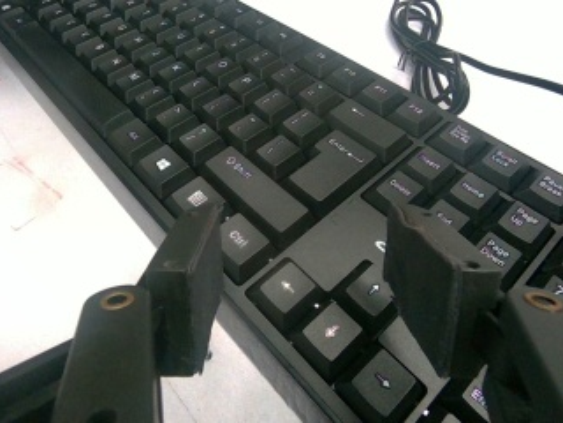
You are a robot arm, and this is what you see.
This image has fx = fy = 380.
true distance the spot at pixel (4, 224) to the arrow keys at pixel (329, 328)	14.2 centimetres
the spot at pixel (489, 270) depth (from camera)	6.8 centimetres
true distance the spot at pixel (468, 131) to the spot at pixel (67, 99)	18.7 centimetres
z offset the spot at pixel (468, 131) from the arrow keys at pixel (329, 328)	4.8 centimetres
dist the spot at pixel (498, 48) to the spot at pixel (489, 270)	22.8 centimetres
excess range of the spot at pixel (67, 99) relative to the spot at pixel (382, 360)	7.7 centimetres
